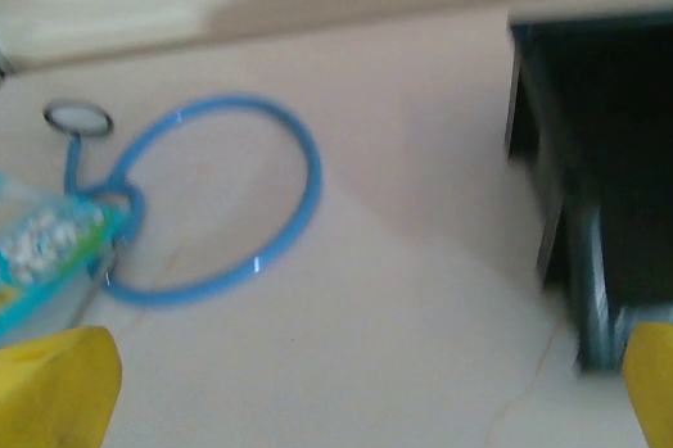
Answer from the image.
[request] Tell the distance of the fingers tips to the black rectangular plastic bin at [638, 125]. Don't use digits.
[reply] twenty-nine centimetres
